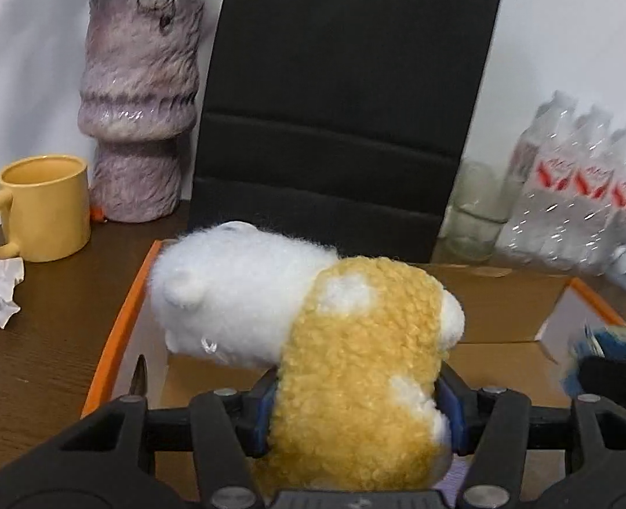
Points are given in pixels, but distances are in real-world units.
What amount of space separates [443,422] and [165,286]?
0.100m

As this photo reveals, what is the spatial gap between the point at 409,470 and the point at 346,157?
0.347 metres

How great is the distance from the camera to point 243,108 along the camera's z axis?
39.3cm

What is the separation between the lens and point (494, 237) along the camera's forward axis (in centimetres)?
50.6

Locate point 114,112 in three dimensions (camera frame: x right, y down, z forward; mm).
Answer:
(-199, -139, 382)

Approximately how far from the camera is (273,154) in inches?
16.20

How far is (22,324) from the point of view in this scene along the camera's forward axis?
0.280 m

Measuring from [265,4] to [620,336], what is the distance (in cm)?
38.2

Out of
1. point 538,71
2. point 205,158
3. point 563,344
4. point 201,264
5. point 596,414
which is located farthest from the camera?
point 538,71

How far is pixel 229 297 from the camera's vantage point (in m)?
0.142

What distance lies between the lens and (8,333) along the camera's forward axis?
0.877 ft

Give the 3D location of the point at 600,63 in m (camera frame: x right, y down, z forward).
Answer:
(0.378, -0.264, 0.447)

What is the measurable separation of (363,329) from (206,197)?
335 mm

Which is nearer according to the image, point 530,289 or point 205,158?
point 530,289

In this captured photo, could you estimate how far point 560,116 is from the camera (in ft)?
1.493

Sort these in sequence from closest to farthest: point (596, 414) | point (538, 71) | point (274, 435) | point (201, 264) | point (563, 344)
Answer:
point (596, 414)
point (274, 435)
point (201, 264)
point (563, 344)
point (538, 71)

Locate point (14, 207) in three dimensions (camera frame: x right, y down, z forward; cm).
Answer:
(-27.4, -4.3, 32.4)

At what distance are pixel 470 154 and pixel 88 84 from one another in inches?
18.22

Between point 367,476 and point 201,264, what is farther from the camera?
point 201,264

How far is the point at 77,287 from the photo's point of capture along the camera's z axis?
33.6 cm

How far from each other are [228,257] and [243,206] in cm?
29.0

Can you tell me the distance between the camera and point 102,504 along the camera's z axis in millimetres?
54

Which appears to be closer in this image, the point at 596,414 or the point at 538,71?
the point at 596,414
